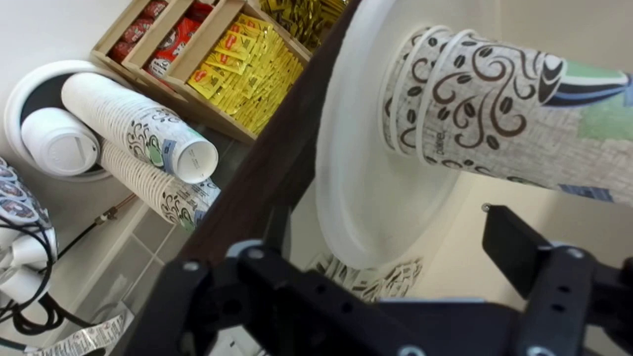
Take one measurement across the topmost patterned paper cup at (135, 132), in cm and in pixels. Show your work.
Real span ≈ 7.8 cm
Opposite edges: (126, 151), (153, 101)
Apparent span = √((153 - 126)² + (151 - 101)²) = 57 px
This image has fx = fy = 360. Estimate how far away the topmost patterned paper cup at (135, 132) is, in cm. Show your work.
Depth = focal length × real span / apparent span = 360 × 7.8 / 57 = 49.3 cm
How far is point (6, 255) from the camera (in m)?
0.47
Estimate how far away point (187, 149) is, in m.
0.45
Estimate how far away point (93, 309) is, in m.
0.69
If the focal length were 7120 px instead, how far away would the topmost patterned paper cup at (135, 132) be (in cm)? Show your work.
Depth = focal length × real span / apparent span = 7120 × 7.8 / 57 = 974.3 cm
